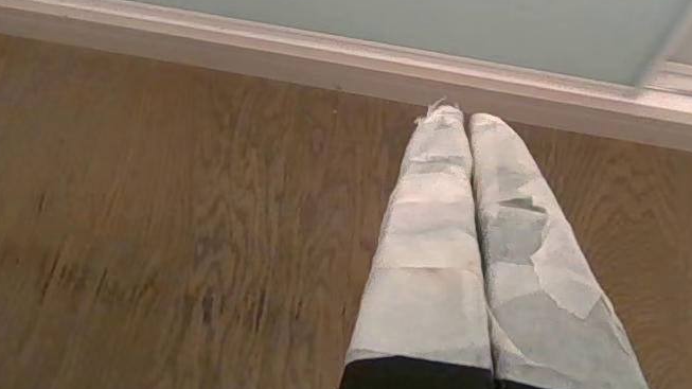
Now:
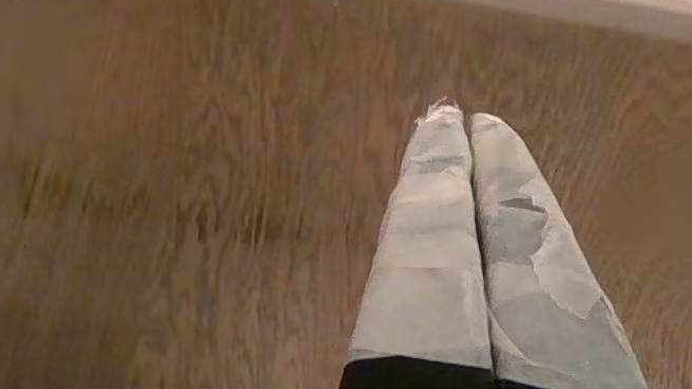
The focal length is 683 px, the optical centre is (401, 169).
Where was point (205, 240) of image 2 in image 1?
[209, 322]
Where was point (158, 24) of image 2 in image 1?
[175, 129]
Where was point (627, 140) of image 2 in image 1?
[598, 230]
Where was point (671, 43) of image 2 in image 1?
[632, 145]
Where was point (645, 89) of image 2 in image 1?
[612, 185]
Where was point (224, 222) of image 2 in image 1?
[228, 305]
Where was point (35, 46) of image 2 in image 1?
[63, 147]
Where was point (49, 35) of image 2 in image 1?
[76, 138]
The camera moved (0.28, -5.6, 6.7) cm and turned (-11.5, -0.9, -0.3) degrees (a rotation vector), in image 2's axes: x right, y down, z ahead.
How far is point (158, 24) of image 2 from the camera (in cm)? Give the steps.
Same point in image 1: (175, 129)
Lens distortion: small
Without the rotation = (175, 129) rotated by (11.5, 0.9, 0.3) degrees = (180, -13)
Shift in y = -13 - 24 = -37 px
Pixels from centre = -13 - 169 = -182 px
Depth = (focal length * move down - pixels from centre * move ahead) / shift = (683 * (-5.6) - (-182) * 6.7) / (-37) = (-3824.8 - (-1219.4)) / (-37) = -2605.4 / (-37) = 70.4 cm
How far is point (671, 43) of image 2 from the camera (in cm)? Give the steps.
Same point in image 1: (632, 145)
Lens distortion: small
Without the rotation = (632, 145) rotated by (11.5, 0.9, 0.3) degrees = (651, 6)
Shift in y = 6 - 43 = -37 px
Pixels from centre = 6 - 169 = -163 px
Depth = (focal length * move down - pixels from centre * move ahead) / shift = (683 * (-5.6) - (-163) * 6.7) / (-37) = (-3824.8 - (-1092.1)) / (-37) = -2732.7 / (-37) = 73.9 cm
